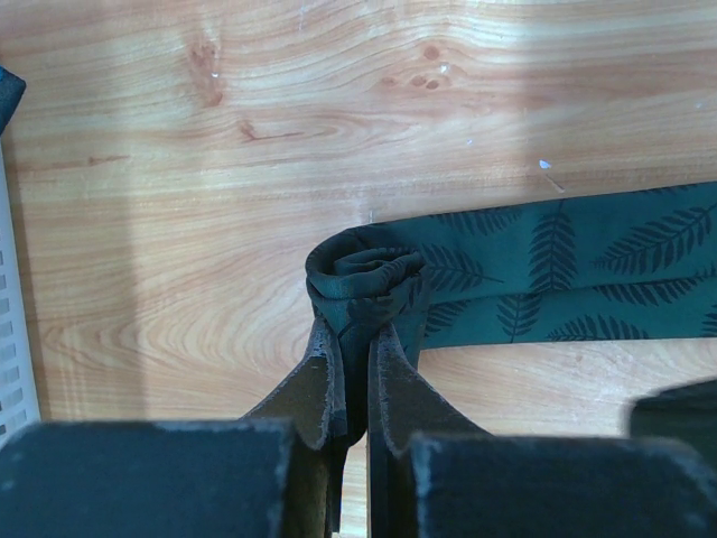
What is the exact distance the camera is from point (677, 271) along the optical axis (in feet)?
0.545

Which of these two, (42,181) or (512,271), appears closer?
(512,271)

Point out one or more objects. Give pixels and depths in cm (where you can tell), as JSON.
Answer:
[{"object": "tabletop", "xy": [216, 168], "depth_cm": 20.5}, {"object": "small roll", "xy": [364, 276], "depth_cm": 12.3}, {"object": "green tie", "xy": [608, 263]}]

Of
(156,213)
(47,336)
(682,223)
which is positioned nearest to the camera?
(682,223)

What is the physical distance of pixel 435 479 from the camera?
3.3cm

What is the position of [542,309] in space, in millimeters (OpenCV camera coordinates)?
(69, 15, 180)

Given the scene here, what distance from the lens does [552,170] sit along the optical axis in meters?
0.177

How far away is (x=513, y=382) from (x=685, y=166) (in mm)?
100

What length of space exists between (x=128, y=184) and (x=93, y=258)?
0.040m

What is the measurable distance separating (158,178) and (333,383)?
0.156 meters

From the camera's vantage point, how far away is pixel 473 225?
0.177 metres

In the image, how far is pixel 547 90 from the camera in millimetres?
173

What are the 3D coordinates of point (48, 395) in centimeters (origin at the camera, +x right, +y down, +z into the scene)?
(-15.6, 6.3, 24.3)

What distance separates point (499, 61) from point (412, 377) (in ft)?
0.426

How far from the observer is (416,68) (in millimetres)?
181

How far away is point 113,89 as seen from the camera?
20.9 centimetres

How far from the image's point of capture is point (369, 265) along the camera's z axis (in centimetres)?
14.5

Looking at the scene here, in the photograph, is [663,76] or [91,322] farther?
[91,322]
